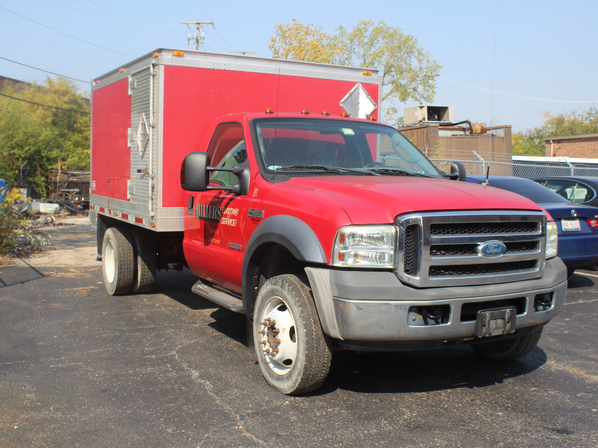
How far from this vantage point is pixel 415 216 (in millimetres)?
3481

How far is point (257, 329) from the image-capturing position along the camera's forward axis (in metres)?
4.27

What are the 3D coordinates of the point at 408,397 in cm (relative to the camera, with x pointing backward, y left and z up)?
(-403, -78, -124)

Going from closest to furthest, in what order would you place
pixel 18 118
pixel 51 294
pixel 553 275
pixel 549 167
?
pixel 553 275, pixel 51 294, pixel 549 167, pixel 18 118

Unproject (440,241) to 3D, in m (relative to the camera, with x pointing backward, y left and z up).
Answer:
(-3.50, -0.88, -0.11)

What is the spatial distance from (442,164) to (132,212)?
14258mm

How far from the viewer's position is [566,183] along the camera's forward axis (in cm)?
1012

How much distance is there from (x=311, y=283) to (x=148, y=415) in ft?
4.46

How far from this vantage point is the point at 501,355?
4768mm

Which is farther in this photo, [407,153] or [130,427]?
[407,153]

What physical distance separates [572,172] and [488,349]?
1346cm

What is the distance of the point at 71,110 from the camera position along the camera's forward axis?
2179 inches

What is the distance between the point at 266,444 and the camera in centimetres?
329

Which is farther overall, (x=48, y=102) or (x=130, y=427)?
(x=48, y=102)

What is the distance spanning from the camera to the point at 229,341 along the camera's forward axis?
5437mm

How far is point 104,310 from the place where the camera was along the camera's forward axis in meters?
6.75

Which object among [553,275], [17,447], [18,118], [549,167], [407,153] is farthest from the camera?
[18,118]

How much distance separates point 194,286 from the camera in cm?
565

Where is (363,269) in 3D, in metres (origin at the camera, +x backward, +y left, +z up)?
(-3.51, -0.40, -0.28)

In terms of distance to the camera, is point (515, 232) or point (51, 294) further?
point (51, 294)

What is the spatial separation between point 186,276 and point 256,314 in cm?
532

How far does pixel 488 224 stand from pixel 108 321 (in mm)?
4297

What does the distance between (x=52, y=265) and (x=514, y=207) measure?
29.2 ft
